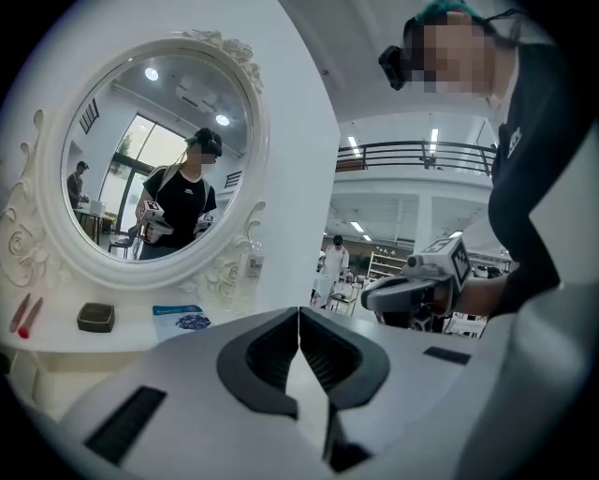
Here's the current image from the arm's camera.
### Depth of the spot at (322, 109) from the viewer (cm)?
70.7 cm.

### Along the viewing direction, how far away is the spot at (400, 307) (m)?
0.147 m.

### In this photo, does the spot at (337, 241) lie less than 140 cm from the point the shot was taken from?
No.

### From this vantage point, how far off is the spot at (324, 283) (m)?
2.205 m.

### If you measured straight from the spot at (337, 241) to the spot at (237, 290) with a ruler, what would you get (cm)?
229.9 cm.

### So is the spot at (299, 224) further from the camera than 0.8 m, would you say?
No.

